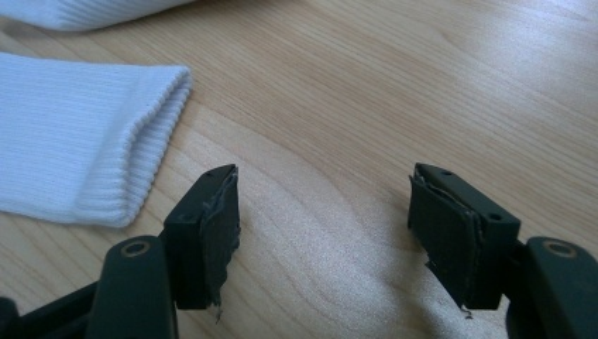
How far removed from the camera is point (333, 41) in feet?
0.49

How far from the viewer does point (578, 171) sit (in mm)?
117

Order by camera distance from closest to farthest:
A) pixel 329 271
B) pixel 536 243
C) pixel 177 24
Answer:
pixel 536 243 → pixel 329 271 → pixel 177 24

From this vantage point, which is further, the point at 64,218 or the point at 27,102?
the point at 27,102

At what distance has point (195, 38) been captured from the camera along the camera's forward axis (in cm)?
15.1

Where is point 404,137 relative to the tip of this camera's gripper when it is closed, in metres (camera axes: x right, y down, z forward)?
(0.034, -0.019, 0.012)

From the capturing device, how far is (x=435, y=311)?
0.313 feet

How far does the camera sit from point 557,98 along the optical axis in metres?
0.13

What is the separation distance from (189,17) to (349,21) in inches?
3.25

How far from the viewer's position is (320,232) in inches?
4.22

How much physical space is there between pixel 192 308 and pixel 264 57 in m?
0.11

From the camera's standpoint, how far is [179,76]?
0.419ft

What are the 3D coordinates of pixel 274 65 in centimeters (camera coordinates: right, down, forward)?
(-1.1, -4.8, 14.3)

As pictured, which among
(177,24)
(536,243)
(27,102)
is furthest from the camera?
(177,24)

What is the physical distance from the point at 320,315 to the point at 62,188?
0.336ft

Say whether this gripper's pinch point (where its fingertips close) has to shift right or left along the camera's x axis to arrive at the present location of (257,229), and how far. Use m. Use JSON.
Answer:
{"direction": "left", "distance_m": 0.023}

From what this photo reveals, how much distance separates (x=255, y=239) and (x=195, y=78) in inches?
3.17

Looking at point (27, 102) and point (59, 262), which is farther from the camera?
point (27, 102)

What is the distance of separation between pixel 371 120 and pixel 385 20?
0.210ft

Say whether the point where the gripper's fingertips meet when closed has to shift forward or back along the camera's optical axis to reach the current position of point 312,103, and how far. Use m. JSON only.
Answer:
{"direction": "forward", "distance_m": 0.020}

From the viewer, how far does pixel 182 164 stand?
12.0 cm

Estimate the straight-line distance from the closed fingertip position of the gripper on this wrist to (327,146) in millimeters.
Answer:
19

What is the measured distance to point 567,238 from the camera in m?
0.10

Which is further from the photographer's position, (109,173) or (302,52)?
(302,52)

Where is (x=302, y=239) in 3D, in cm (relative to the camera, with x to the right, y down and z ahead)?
(0.1, 2.4, 10.6)

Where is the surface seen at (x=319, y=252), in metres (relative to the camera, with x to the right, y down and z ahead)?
(0.007, 0.028, 0.104)
